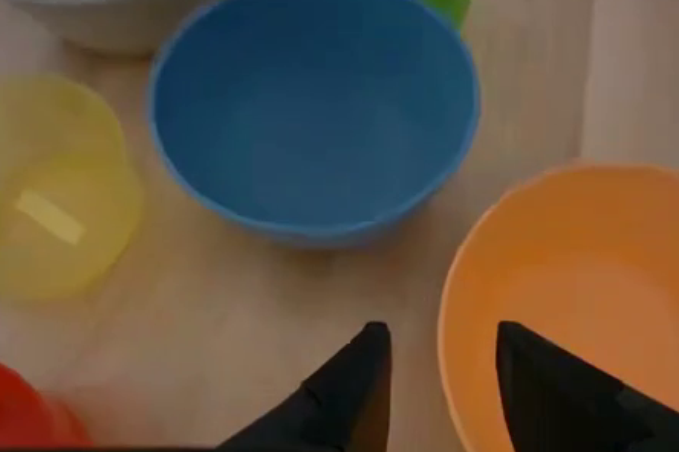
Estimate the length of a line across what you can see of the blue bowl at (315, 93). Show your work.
Real size ≈ 14.9 cm
Opposite edges: (150, 112), (479, 112)
Apparent size = 479 − 150 = 329 px
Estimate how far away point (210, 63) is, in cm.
25.1
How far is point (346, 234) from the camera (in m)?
0.210
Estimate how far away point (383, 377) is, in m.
0.085
